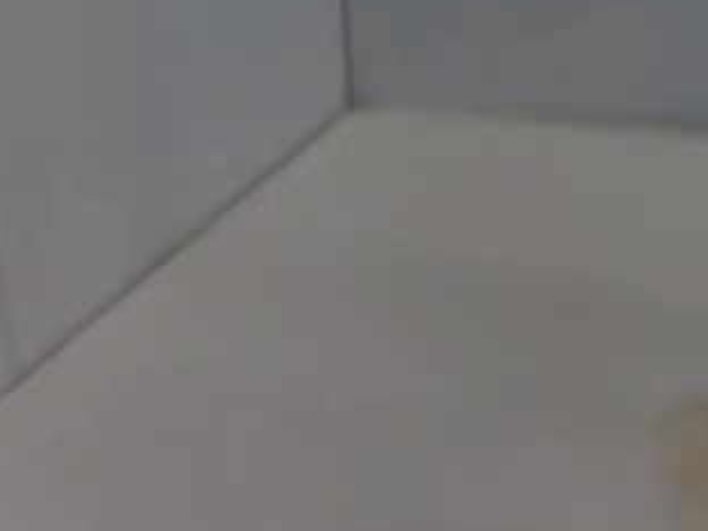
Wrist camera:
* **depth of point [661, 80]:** 906 mm
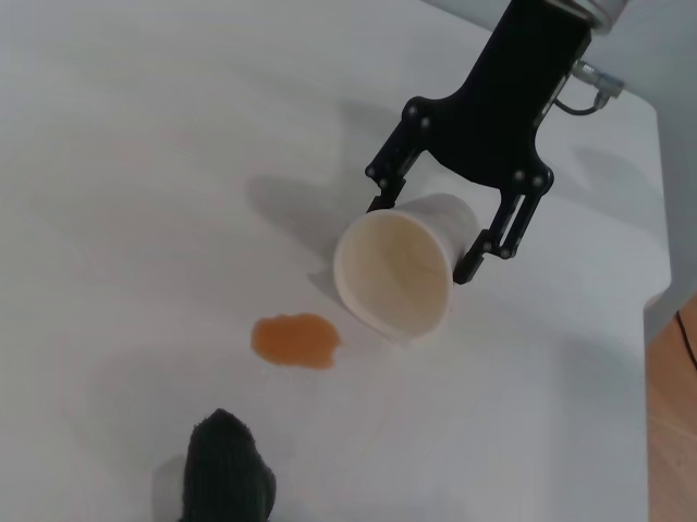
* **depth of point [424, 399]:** 347 mm
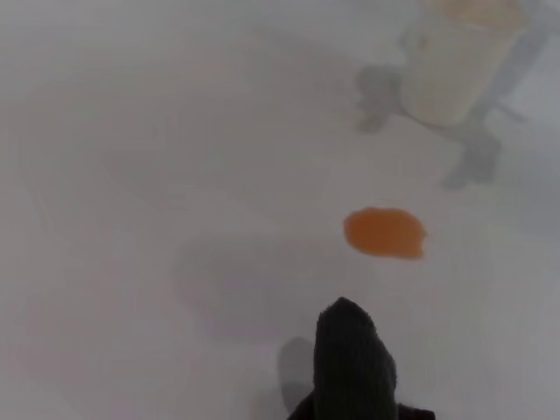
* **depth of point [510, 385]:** 248 mm
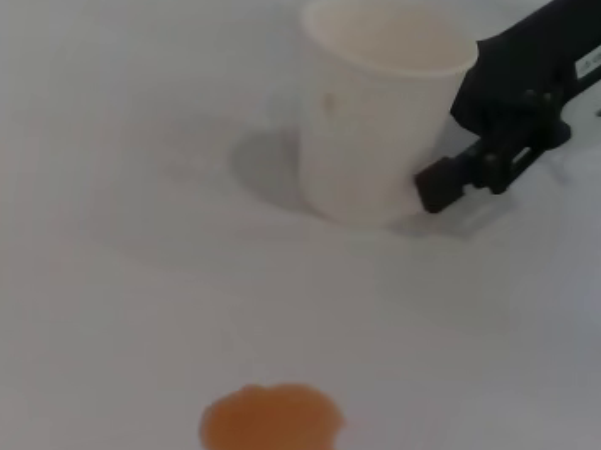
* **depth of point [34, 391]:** 339 mm
